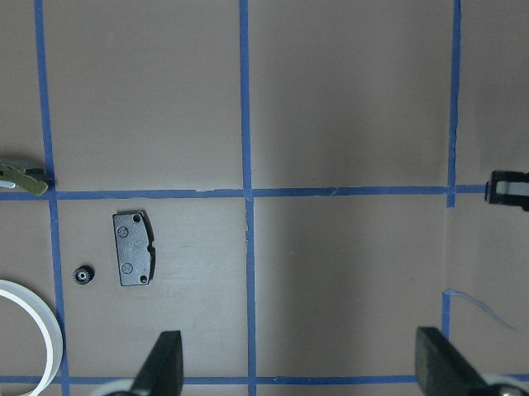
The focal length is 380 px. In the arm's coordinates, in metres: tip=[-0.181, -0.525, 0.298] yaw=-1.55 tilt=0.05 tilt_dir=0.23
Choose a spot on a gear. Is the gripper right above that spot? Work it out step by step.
Gear: pixel (83, 274)
Going straight down, the gripper lands at: (282, 231)
Offset right in the image ≈ -0.243 m
Offset up in the image ≈ -0.048 m
Image right, in the arm's axes = (cos(yaw), sin(yaw)) = (cos(-1.55), sin(-1.55)) = (0.021, -1.000)
Image up, in the arm's axes = (-sin(yaw), cos(yaw)) = (1.000, 0.021)
Move = offset right × image right + offset up × image up = -0.243 × (0.021, -1.000) + (-0.048) × (1.000, 0.021) = (-0.053, 0.242) m
Target = tip + move = (-0.181, -0.525) + (-0.053, 0.242) = (-0.234, -0.283) m
Distance to move = √((-0.053)² + 0.242²) = 0.248 m
Lined up (within 0.02 m)? 0.248 ≥ 0.02, so no
